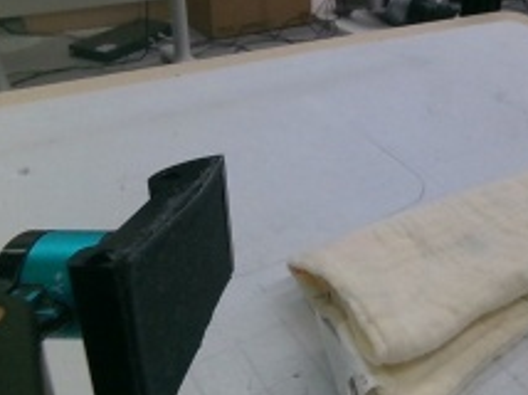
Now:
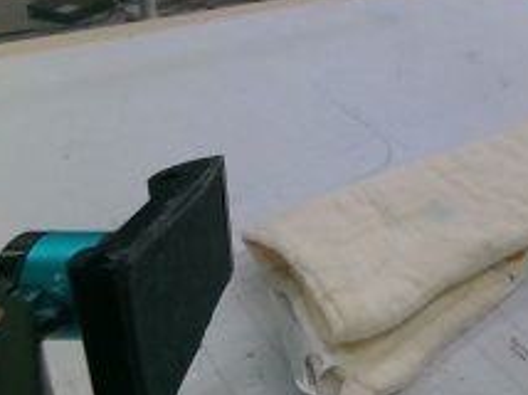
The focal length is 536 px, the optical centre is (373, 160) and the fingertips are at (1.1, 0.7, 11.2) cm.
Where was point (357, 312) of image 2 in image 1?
[398, 335]
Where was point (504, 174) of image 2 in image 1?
out of view
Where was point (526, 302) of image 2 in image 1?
out of view
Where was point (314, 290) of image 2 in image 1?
[358, 314]
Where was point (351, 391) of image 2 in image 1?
out of view
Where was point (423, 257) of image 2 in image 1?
[458, 287]
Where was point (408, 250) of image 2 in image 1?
[444, 279]
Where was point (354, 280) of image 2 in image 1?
[394, 306]
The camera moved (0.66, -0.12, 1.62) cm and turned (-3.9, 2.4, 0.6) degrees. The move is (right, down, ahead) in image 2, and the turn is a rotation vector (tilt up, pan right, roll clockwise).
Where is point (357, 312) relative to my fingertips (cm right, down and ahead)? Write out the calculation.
Same point in image 1: (398, 335)
Lens distortion: small
With the camera's turn undone = (398, 335) rotated by (3.9, -2.4, -0.6) degrees = (377, 295)
Parallax in x = 377 − 357 = 20 px
Pixels from centre = 377 − 373 = 4 px
Depth = (focal length × move right − pixels from centre × move ahead) ÷ parallax = (536 × 0.66 − 4 × 1.62) ÷ 20 = (353.76 − 6.48) ÷ 20 = 347.28 ÷ 20 = 17.4 cm
Right of the camera = (x − centre x) × depth ÷ focal length = (357 − 373) × 17.4 ÷ 536 = -0.5 cm
Down from the camera = (y − centre y) × depth ÷ focal length = (312 − 160) × 17.4 ÷ 536 = 4.9 cm
From the fingertips = (right, down, depth) − fingertips = (-0.5, 4.9, 17.4) − (1.1, 0.7, 11.2) = (-1.6, 4.2, 6.2) cm
Would closing now pinch that exact spot? no
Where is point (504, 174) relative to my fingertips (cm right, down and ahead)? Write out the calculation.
Same point in image 1: out of view, so can't triangulate
Depth by eye ≈ 25.7 cm
Right of the camera = (x − centre x) × depth ÷ focal length = (504 − 373) × 25.7 ÷ 536 = 6.3 cm
Down from the camera = (y − centre y) × depth ÷ focal length = (174 − 160) × 25.7 ÷ 536 = 0.7 cm
From the fingertips = (right, down, depth) − fingertips = (6.3, 0.7, 25.7) − (1.1, 0.7, 11.2) = (5.2, 0.0, 14.5) cm
Would closing now pinch that exact spot? no
